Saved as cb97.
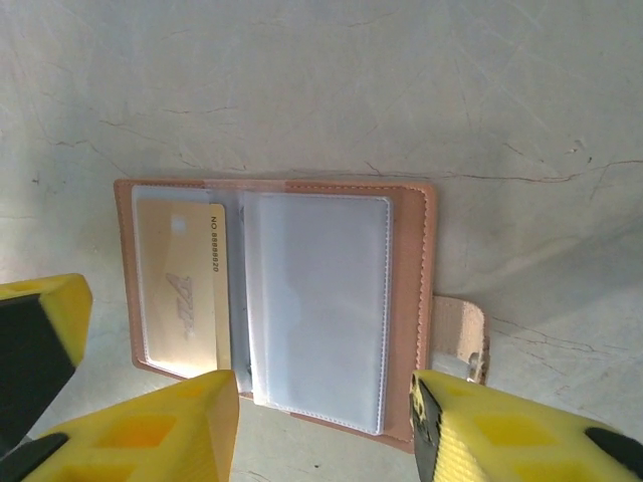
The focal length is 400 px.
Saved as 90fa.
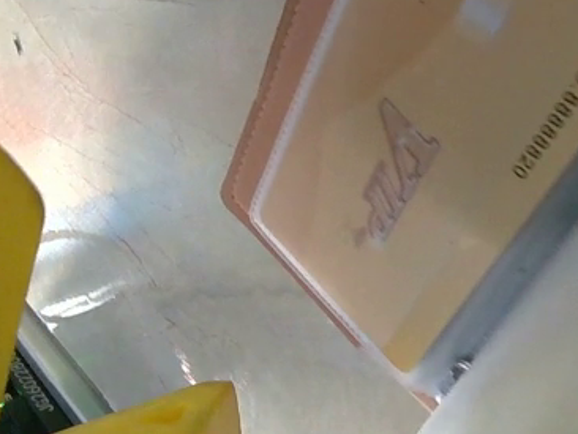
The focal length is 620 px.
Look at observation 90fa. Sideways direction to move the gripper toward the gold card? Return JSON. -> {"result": "right"}
